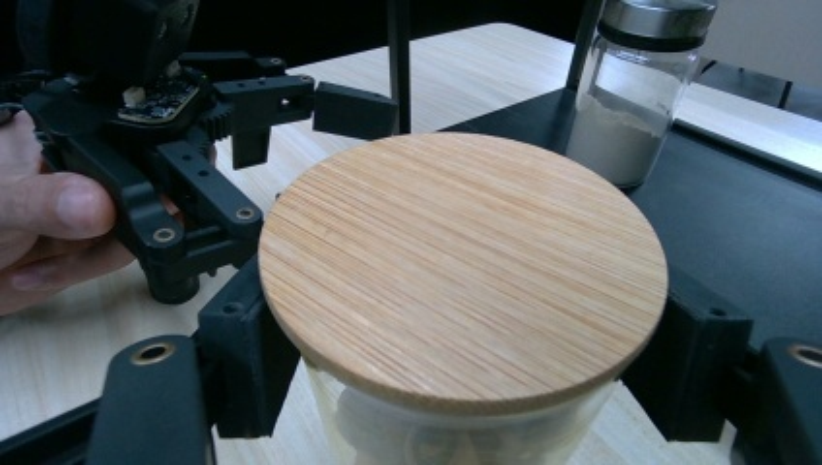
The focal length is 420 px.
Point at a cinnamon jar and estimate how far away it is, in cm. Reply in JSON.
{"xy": [464, 291], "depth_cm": 5.8}
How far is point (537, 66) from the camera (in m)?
0.47
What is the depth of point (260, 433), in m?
0.07
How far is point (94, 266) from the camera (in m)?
0.18
